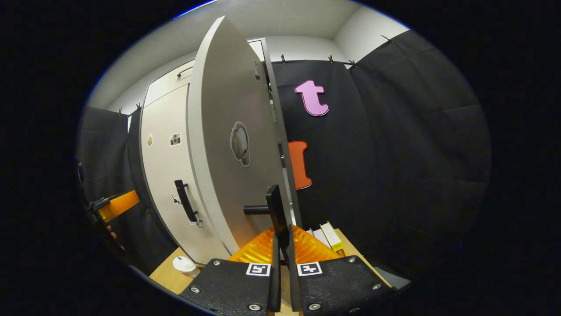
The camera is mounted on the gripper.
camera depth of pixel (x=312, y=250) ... 9.1 centimeters
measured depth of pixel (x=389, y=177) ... 73.8 centimeters
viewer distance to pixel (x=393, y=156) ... 69.8 centimeters
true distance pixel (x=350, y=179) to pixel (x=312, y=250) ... 87.6 centimeters
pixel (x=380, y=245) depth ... 74.4 centimeters
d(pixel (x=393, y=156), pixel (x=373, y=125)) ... 29.2 centimeters
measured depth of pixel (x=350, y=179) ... 84.9 centimeters
